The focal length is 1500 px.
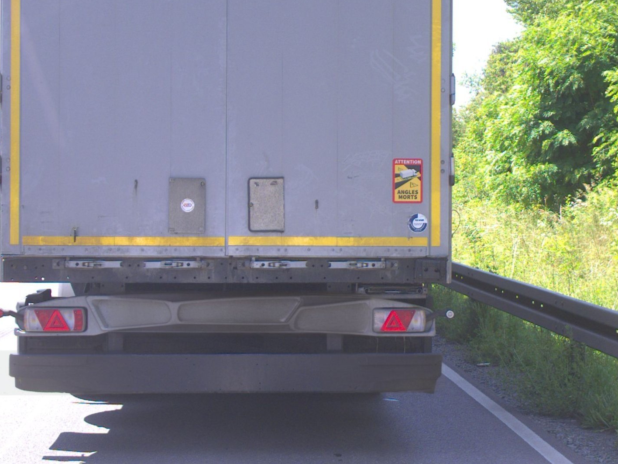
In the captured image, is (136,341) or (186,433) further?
(186,433)

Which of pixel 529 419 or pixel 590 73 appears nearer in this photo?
pixel 529 419

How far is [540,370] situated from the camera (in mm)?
12521

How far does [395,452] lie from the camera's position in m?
8.74

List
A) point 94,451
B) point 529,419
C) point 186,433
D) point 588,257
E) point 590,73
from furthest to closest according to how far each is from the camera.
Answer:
1. point 590,73
2. point 588,257
3. point 529,419
4. point 186,433
5. point 94,451

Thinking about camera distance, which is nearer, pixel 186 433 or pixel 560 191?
pixel 186 433

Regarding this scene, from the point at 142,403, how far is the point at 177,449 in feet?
6.28

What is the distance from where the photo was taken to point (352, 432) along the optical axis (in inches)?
351

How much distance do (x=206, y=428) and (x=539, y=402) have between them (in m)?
2.40

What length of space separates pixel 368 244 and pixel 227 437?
1704mm

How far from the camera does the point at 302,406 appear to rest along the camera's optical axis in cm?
1068

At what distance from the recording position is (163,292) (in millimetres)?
10746

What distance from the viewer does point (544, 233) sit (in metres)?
24.8

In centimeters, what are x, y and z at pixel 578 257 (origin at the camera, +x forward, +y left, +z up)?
(2166, -389, -36)

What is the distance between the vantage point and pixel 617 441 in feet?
31.2

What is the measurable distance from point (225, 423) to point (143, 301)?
3.19 ft

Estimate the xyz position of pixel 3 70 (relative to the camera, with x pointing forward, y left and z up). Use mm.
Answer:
(8204, 1682, 885)

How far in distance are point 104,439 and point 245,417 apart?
141 cm

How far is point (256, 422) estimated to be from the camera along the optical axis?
1000 cm

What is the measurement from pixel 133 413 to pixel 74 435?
4.64 feet

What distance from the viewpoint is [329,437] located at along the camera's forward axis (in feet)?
30.6

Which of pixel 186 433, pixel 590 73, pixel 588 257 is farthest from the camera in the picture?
pixel 590 73

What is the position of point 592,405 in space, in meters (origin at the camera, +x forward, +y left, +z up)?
(10.25, -1.93, -1.17)
